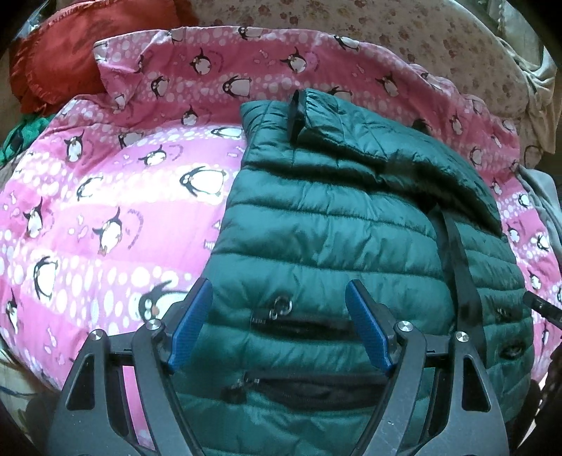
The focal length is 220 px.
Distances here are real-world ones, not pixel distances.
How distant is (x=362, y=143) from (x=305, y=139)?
0.064 metres

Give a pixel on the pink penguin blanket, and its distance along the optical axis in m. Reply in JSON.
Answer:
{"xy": [105, 210], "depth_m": 0.189}

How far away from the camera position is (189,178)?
221 mm

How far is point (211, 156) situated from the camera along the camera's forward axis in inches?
10.05

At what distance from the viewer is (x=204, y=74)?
1.041 feet

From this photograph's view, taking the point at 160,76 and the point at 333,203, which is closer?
the point at 333,203

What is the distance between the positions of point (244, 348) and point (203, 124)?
1.173 ft

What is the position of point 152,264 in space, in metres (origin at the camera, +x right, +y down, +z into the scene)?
(-0.102, 0.027, 0.154)

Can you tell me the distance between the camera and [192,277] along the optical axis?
15.7 centimetres

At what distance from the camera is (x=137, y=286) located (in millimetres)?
141

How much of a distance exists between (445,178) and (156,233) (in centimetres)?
31.6

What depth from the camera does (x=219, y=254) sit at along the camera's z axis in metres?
0.149

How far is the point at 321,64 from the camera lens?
0.303 meters

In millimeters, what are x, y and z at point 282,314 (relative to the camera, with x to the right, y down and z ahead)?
(3, 52, 128)

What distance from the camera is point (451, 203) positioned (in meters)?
0.217

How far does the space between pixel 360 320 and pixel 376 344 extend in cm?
2.0

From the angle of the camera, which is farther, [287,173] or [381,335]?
[287,173]

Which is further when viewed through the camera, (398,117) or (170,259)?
(398,117)
